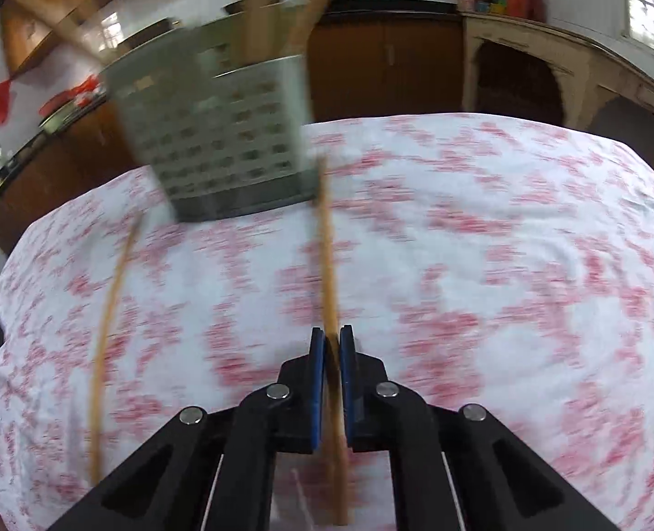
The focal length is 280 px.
Tell me the distance between the camera and the point at 506,292. Give it in cm.
=> 13.1
What's the depth of the point at 187,293 in this frame in cm?
=> 16.0
How far from the camera would you say the point at 458,236 is in cm?
=> 16.2
The point at 367,498 and the point at 381,158: how much farther off is the second one in cm?
=> 14.6
